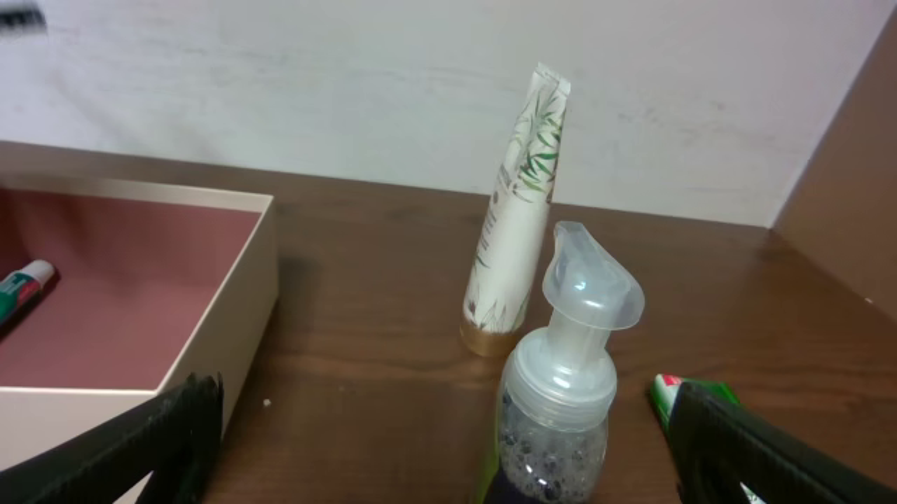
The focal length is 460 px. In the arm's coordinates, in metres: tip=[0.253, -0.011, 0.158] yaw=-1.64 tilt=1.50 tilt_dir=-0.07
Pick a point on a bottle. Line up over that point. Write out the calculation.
Bottle: pixel (558, 377)
Where the gripper would land: below the image
Error right in the image ≈ 0.046 m
Error up in the image ≈ 0.057 m
Image right, in the arm's axes = (cos(yaw), sin(yaw)) = (cos(-1.64), sin(-1.64)) = (-0.069, -0.998)
Image up, in the arm's axes = (-sin(yaw), cos(yaw)) = (0.998, -0.069)
Move = error right × image right + error up × image up = 0.046 × (-0.069, -0.998) + 0.057 × (0.998, -0.069) = (0.054, -0.050) m
New position = tip + move = (0.253, -0.011) + (0.054, -0.050) = (0.307, -0.061) m
Distance to move = √(0.054² + (-0.050)²) = 0.074 m
Lined up before the move (within 0.02 m)? 0.074 ≥ 0.02, so no
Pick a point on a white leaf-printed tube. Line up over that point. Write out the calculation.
White leaf-printed tube: pixel (496, 298)
Where the gripper would land: below the image
Error right in the image ≈ 0.046 m
Error up in the image ≈ 0.203 m
Image right, in the arm's axes = (cos(yaw), sin(yaw)) = (cos(-1.64), sin(-1.64)) = (-0.069, -0.998)
Image up, in the arm's axes = (-sin(yaw), cos(yaw)) = (0.998, -0.069)
Move = error right × image right + error up × image up = 0.046 × (-0.069, -0.998) + 0.203 × (0.998, -0.069) = (0.199, -0.060) m
New position = tip + move = (0.253, -0.011) + (0.199, -0.060) = (0.452, -0.071) m
Distance to move = √(0.199² + (-0.060)²) = 0.208 m
Lined up before the move (within 0.02 m)? 0.208 ≥ 0.02, so no
